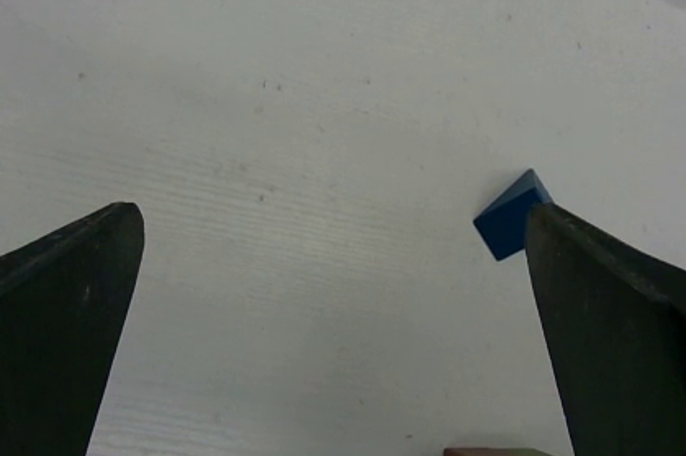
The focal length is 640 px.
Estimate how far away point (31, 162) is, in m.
0.28
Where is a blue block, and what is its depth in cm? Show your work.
Pixel: (503, 223)
Edge pixels: (486, 245), (546, 189)
Size in pixels = √((546 − 486)² + (245 − 189)²) = 82 px
Actual size ≈ 4.7 cm
Depth = focal length × actual size / size in pixels = 640 × 4.7 / 82 = 36.7 cm
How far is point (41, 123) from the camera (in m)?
0.28
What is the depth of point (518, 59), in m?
0.41
